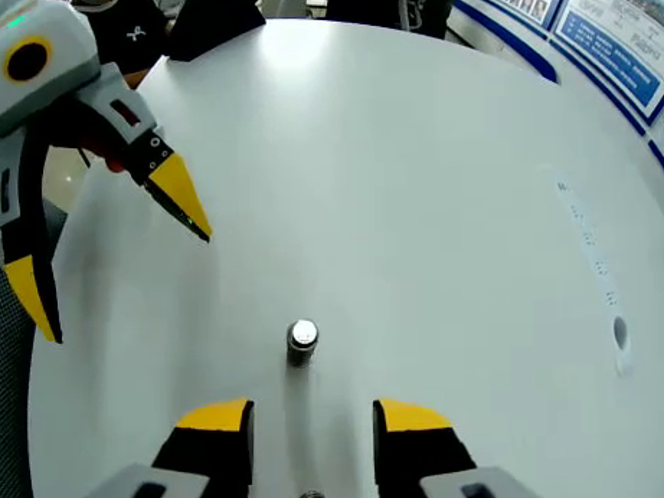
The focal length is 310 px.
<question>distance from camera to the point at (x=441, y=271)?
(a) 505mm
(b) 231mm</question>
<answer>b</answer>
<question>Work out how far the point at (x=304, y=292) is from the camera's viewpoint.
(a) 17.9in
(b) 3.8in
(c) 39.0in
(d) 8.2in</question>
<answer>d</answer>
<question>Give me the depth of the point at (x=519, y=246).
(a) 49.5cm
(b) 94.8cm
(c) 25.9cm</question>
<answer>c</answer>
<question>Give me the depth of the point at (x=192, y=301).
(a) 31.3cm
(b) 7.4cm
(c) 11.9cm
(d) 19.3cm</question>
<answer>d</answer>
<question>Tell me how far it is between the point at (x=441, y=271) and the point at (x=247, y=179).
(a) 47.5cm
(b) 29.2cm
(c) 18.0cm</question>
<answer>c</answer>
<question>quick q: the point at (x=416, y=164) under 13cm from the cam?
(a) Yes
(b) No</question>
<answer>b</answer>
